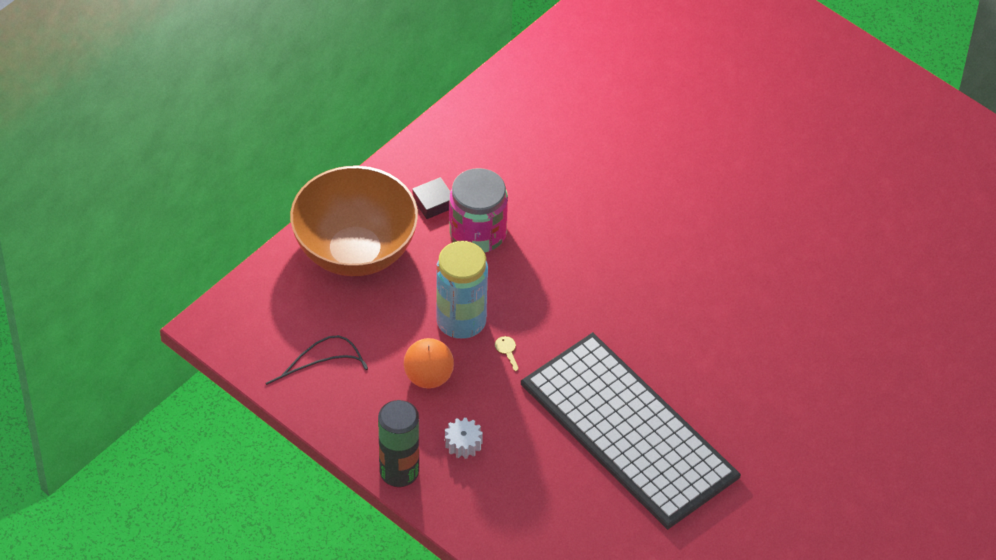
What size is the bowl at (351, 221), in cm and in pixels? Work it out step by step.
Actual size ≈ 17.5 cm
Opposite edges: (291, 221), (416, 221)
Size in the image = 416 - 291 = 125 px
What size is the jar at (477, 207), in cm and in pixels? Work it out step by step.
Actual size ≈ 10.8 cm
Opposite edges: (477, 245), (479, 168)
Size in the image = sqrt((479 - 477)^2 + (245 - 168)^2) = 77 px
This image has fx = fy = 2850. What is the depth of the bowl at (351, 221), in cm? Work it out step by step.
Distance = focal length * actual size / size in the image = 2850 * 17.5 / 125 = 399.0 cm
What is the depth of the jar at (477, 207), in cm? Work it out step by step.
Distance = focal length * actual size / size in the image = 2850 * 10.8 / 77 = 399.7 cm
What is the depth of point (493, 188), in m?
3.964
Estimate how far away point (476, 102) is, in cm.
419.2
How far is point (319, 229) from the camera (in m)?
4.024
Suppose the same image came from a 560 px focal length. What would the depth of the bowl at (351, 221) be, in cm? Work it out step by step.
Distance = focal length * actual size / size in the image = 560 * 17.5 / 125 = 78.4 cm
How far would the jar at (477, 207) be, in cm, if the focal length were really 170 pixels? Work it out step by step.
Distance = focal length * actual size / size in the image = 170 * 10.8 / 77 = 23.8 cm
